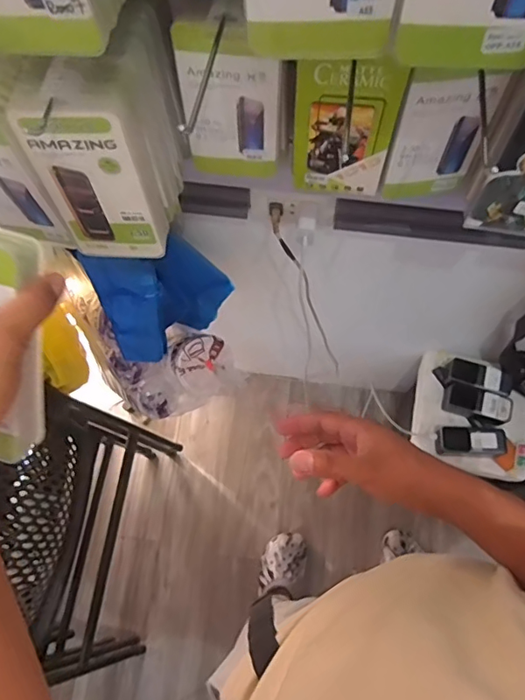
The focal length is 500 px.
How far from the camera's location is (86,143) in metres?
0.386

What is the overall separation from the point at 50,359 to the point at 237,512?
74.1cm

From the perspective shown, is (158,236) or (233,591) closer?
(158,236)

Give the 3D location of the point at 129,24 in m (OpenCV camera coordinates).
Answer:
(-0.104, -0.255, 0.394)

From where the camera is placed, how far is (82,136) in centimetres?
38.0

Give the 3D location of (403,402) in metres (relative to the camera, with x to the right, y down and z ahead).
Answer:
(0.393, 0.147, 1.397)

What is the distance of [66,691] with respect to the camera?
3.925ft

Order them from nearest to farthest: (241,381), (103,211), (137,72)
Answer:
1. (137,72)
2. (103,211)
3. (241,381)

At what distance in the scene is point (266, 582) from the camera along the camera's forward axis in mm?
1256

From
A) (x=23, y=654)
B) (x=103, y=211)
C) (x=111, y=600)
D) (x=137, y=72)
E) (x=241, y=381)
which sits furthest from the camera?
(x=241, y=381)

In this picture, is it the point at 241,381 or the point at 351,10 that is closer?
the point at 351,10

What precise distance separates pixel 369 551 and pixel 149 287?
0.960 meters

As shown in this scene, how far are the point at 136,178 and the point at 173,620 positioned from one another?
1.194 m

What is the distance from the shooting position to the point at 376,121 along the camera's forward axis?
1.421 feet

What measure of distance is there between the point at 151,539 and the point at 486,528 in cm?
108.8

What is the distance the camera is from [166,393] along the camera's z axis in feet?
2.607

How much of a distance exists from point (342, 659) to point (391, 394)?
45.47 inches

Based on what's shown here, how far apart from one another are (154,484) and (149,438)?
207mm

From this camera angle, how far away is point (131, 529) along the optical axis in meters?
1.335

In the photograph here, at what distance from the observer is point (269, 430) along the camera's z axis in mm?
1430

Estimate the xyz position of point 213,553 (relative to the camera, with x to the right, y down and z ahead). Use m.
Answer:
(-0.127, 0.534, 1.317)

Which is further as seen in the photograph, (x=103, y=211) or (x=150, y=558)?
(x=150, y=558)

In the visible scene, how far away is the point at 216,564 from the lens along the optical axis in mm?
1308
